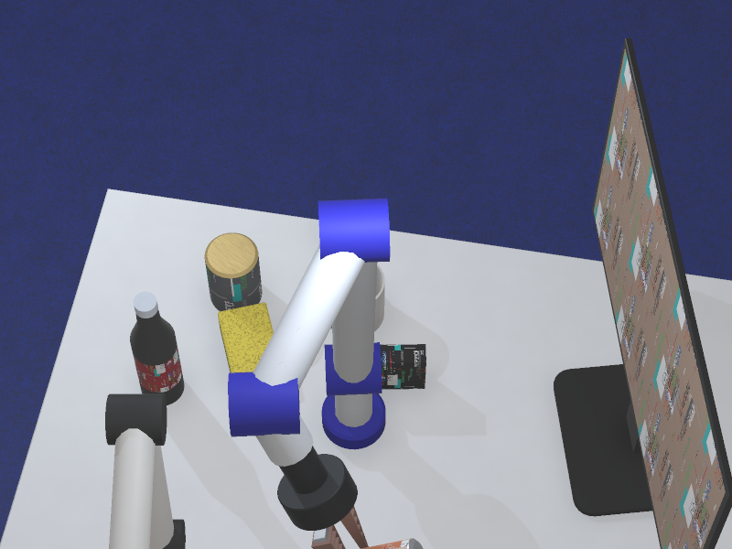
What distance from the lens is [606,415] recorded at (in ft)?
8.06

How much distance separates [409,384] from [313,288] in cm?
65.7

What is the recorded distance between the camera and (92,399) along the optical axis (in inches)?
97.78

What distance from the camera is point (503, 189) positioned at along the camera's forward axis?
3650 millimetres

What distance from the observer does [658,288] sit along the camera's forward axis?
213.3 cm

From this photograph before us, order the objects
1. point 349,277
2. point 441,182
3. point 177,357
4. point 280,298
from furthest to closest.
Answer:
point 441,182, point 280,298, point 177,357, point 349,277

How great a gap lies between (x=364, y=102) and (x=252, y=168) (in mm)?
285

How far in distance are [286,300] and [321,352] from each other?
0.10 m

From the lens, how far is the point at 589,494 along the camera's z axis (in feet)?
7.86

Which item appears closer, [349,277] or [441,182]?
[349,277]

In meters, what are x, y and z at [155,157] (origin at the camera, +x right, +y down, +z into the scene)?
(-0.432, -0.239, 3.692)

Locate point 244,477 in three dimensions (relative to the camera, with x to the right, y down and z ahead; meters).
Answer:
(-0.163, 0.272, 2.422)

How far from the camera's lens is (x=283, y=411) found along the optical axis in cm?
184.2

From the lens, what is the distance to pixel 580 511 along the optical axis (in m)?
2.39

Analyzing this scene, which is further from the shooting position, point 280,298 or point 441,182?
point 441,182

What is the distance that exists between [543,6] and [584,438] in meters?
1.67

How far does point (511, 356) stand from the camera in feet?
8.26
